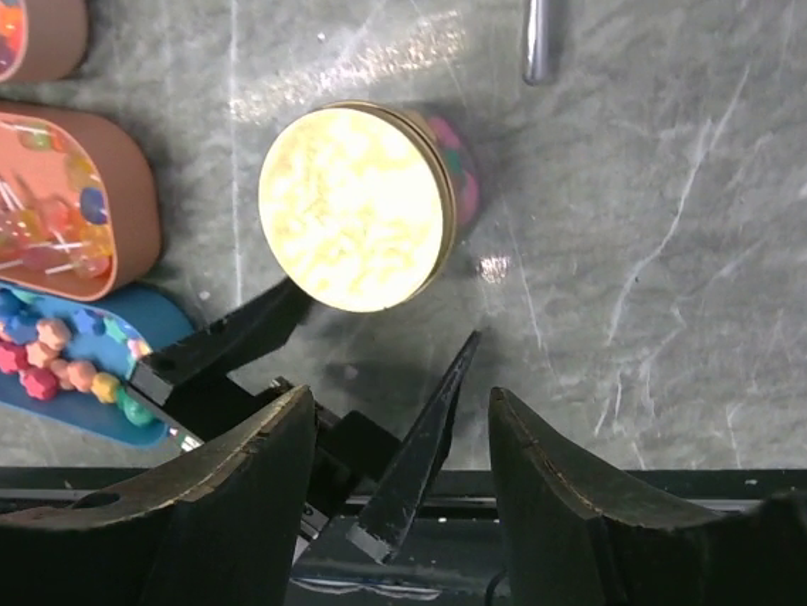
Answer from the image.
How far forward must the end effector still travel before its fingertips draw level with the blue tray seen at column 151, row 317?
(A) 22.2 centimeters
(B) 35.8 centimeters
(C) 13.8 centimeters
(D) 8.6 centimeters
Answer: C
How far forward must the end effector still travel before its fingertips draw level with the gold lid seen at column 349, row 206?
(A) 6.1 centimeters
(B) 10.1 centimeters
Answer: B
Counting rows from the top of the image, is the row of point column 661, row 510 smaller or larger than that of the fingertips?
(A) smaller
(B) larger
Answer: B
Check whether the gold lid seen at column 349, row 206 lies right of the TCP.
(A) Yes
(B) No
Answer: B
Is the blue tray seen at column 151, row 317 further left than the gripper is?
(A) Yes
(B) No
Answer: A
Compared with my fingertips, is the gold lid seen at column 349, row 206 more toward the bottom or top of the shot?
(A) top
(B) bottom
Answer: A
